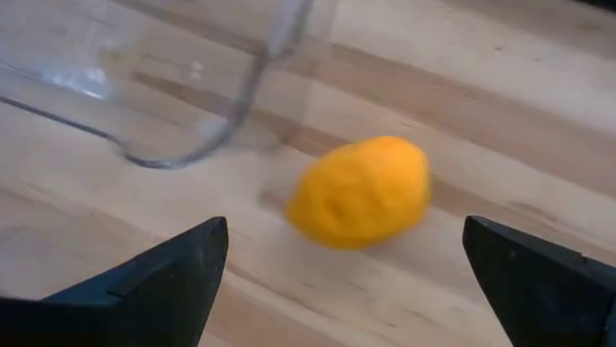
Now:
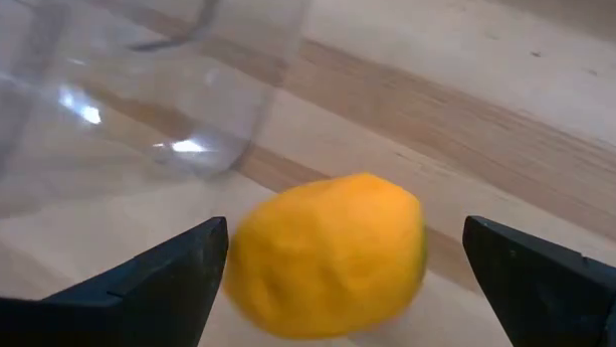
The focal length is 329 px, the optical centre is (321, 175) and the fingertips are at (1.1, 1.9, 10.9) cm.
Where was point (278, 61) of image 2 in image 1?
[313, 60]
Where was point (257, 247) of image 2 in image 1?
[321, 187]
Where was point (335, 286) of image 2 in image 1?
[376, 205]
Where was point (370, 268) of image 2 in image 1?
[398, 194]
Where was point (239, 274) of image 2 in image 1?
[308, 205]
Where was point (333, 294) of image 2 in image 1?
[374, 210]
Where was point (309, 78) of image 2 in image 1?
[335, 71]
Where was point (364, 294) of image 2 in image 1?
[395, 210]
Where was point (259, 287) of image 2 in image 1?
[324, 212]
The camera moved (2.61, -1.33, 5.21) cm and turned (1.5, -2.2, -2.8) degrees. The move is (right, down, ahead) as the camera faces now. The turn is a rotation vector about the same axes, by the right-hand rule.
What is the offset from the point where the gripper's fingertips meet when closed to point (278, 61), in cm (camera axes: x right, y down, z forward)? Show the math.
Same point in image 1: (313, 60)
Lens distortion: small
Corrected for the turn = (313, 60) rotated by (-1.5, 2.2, 2.8) degrees = (331, 70)
Disparity in x = 331 - 278 = 53 px
Pixels from centre = 331 - 321 = 10 px
Depth = (focal length * move right - pixels from centre * move ahead) / disparity = (329 * 2.61 - 10 * 5.21) / 53 = (858.69 - 52.1) / 53 = 806.59 / 53 = 15.2 cm
Right of the camera = (x - centre x) * depth / focal length = (278 - 321) * 15.2 / 329 = -2.0 cm
Down from the camera = (y - centre y) * depth / focal length = (61 - 175) * 15.2 / 329 = -5.3 cm
From the fingertips = (right, down, depth) - fingertips = (-2.0, -5.3, 15.2) - (1.1, 1.9, 10.9) = (-3.1, -7.2, 4.3) cm
Between the fingers? no
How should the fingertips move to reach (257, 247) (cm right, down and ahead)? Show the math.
Same point in image 1: (321, 187)
Lens distortion: small
Corrected for the turn = (321, 187) rotated by (-1.5, 2.2, 2.8) degrees = (333, 196)
Disparity in x = 333 - 257 = 76 px
Pixels from centre = 333 - 321 = 12 px
Depth = (focal length * move right - pixels from centre * move ahead) / disparity = (329 * 2.61 - 12 * 5.21) / 76 = (858.69 - 62.52) / 76 = 796.17 / 76 = 10.5 cm
Right of the camera = (x - centre x) * depth / focal length = (257 - 321) * 10.5 / 329 = -2.0 cm
Down from the camera = (y - centre y) * depth / focal length = (247 - 175) * 10.5 / 329 = 2.3 cm
From the fingertips = (right, down, depth) - fingertips = (-2.0, 2.3, 10.5) - (1.1, 1.9, 10.9) = (-3.1, 0.4, -0.4) cm
Between the fingers? maybe
